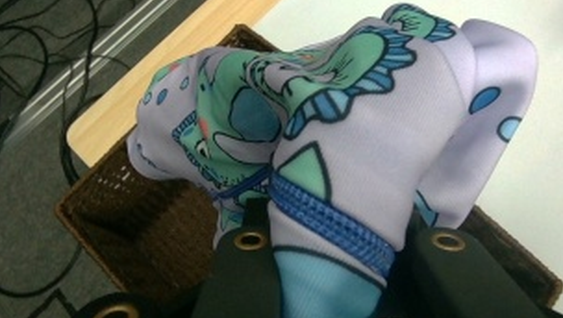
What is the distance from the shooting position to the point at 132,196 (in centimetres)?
45.7

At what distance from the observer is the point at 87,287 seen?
1.13 m

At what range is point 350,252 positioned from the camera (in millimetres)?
69

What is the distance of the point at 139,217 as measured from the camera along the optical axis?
0.48m

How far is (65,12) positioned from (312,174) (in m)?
1.63

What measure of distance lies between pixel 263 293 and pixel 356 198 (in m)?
0.02

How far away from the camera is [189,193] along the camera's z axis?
1.590ft

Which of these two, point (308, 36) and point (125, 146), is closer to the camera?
point (125, 146)

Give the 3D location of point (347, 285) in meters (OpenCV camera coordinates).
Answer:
(0.011, 0.022, 0.069)

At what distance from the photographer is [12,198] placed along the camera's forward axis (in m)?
1.23

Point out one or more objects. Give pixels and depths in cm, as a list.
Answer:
- basket [126,226]: 47.2 cm
- cloth [341,115]: 7.1 cm

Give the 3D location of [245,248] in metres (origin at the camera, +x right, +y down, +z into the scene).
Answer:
(-0.007, 0.017, 0.076)

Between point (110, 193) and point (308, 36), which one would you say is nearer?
point (110, 193)

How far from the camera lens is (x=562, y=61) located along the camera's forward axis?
0.50 m

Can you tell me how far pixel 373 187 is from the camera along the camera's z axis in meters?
0.07

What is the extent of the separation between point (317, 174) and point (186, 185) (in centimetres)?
43.4

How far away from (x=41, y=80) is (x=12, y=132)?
0.19 m

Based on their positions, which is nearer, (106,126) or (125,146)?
(125,146)
